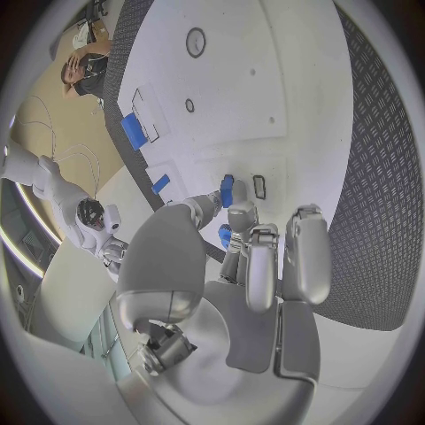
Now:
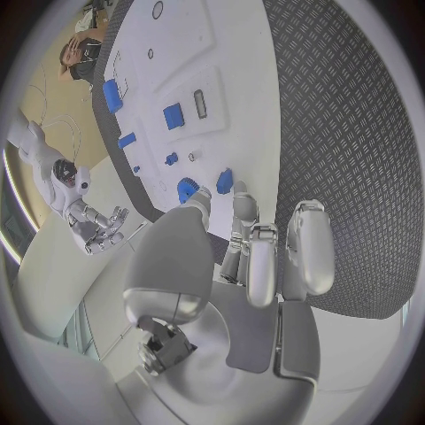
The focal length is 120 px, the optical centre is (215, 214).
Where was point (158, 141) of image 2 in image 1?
[199, 190]
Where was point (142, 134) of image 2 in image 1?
[177, 176]
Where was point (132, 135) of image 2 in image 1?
[165, 177]
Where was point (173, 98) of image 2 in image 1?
[223, 166]
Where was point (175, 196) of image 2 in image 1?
[213, 230]
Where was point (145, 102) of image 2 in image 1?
[181, 150]
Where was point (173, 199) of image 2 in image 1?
[210, 232]
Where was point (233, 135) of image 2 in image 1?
[287, 215]
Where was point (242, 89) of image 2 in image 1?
[306, 187]
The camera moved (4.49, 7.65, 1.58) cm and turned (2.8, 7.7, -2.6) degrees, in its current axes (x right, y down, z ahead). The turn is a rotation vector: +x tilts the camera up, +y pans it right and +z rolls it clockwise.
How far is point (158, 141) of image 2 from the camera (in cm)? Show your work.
Match in image 1: (199, 190)
Lens distortion: too large to triangulate
Depth by eye ≈ 18.1 cm
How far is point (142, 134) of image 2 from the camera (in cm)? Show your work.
Match in image 1: (177, 176)
Lens distortion: too large to triangulate
Depth by eye ≈ 18.8 cm
